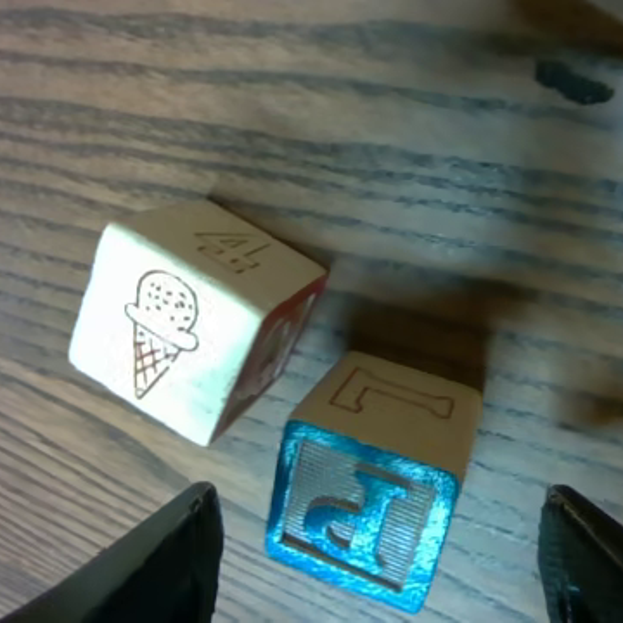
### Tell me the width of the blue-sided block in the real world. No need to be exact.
0.03m

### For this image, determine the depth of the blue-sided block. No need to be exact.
0.09m

